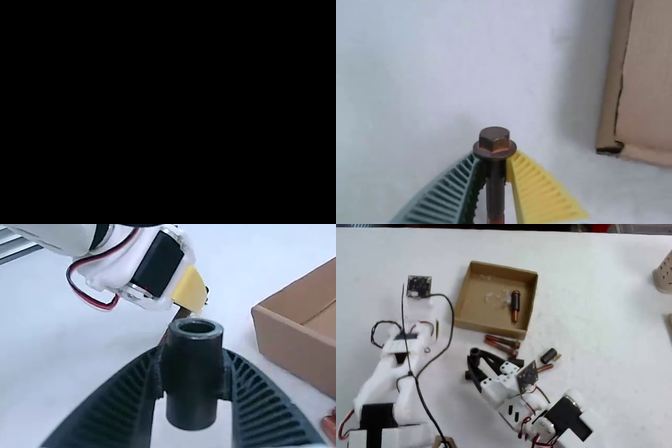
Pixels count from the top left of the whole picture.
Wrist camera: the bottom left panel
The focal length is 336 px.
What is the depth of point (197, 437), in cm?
20.7
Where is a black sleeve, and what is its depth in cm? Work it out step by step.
Location: (192, 381)
Edges: (192, 318), (192, 430)
Span in pixels = 430 − 318 = 112 px
Actual span ≈ 4.1 cm
Depth = focal length × actual span ÷ span in pixels = 336 × 4.1 ÷ 112 = 12.3 cm
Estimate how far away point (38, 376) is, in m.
0.298
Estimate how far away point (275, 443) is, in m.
0.084
